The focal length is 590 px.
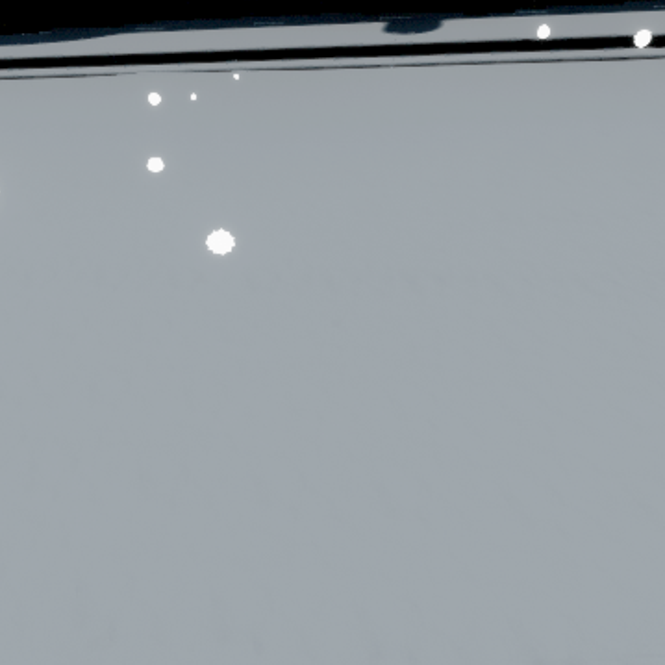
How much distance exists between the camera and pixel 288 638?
246 centimetres

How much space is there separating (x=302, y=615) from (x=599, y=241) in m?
3.67

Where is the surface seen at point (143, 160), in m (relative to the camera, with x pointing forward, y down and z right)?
(7.15, -2.02, -2.18)

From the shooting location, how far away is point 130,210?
19.9 feet

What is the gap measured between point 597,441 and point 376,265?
225 centimetres

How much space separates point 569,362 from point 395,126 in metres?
4.68

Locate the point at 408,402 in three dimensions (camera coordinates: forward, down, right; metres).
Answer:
(3.45, 0.41, 0.46)

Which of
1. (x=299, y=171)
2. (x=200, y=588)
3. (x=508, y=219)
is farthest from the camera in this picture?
(x=299, y=171)

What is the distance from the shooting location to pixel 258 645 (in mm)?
2465

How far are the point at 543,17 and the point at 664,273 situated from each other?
832cm

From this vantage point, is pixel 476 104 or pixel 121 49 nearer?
pixel 476 104

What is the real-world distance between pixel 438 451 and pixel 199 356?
1.77 meters

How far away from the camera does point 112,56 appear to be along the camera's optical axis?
428 inches

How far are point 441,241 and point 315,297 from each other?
1242 millimetres

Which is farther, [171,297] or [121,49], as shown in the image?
[121,49]

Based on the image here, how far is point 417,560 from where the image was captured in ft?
8.71

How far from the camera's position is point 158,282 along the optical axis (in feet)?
15.9

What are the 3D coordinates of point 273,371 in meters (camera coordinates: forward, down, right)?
(3.83, 0.25, -0.36)

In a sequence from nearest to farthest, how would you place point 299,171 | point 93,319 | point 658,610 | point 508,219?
point 658,610
point 93,319
point 508,219
point 299,171

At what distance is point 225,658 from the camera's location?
2.43 m

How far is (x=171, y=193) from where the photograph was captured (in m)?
6.27

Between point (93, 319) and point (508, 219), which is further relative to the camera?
point (508, 219)

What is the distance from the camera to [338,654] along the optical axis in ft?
7.82
